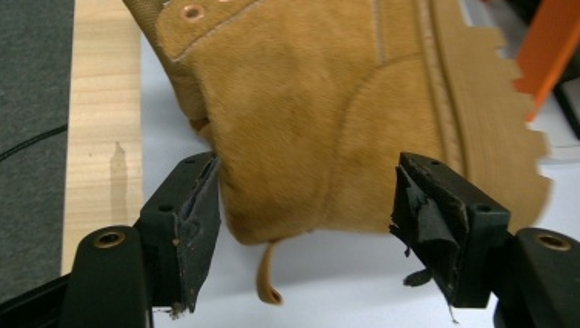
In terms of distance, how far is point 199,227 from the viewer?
0.265 ft

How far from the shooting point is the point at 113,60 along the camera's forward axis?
0.744 feet

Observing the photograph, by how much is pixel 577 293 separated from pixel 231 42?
126 mm

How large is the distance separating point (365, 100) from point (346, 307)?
0.386ft

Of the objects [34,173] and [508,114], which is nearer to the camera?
[508,114]

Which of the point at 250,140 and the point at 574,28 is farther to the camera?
the point at 574,28

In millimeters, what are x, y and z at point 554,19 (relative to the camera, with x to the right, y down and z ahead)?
(170, -93, 217)

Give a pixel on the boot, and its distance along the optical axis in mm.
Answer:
(323, 107), 139 mm

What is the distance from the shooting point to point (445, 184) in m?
0.082

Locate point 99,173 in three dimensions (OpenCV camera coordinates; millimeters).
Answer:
(-118, 6, 203)

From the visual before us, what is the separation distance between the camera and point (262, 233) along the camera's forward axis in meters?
0.134

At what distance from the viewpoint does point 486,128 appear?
143 millimetres

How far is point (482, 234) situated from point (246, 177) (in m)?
0.070

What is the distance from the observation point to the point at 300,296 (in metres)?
0.187

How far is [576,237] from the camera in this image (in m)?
0.235

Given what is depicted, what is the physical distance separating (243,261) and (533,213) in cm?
14.0

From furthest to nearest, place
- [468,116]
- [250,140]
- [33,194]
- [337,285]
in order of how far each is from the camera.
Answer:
[33,194]
[337,285]
[468,116]
[250,140]

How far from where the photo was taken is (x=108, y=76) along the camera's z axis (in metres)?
0.223
